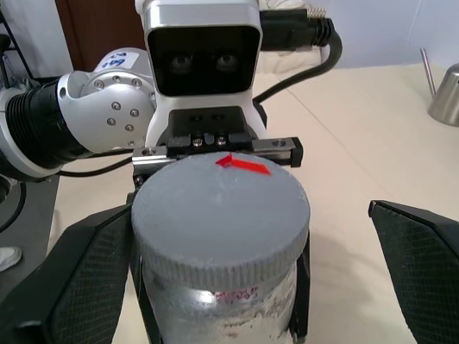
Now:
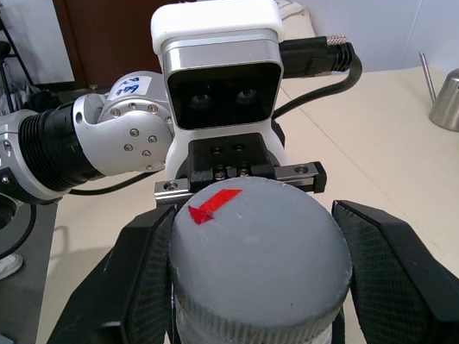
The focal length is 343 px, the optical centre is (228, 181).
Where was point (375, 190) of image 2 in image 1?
[373, 182]
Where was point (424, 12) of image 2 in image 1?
[425, 7]
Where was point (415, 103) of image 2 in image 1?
[414, 98]
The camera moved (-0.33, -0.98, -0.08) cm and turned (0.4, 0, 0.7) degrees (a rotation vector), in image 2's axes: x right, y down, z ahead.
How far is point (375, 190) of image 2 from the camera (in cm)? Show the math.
In image 1: (373, 182)
Lens distortion: small
Without the rotation = (373, 182) rotated by (-0.4, 0, -0.7) degrees = (373, 183)
Parallax in y = 183 - 190 = -7 px, too small to triangulate
Depth ≈ 45.3 cm
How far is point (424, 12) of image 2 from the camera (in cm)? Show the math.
In image 1: (425, 7)
Lens distortion: small
Without the rotation = (425, 7) rotated by (-0.4, 0, -0.7) degrees = (422, 8)
Parallax in y = 8 - 12 = -4 px, too small to triangulate
Depth ≈ 81.3 cm
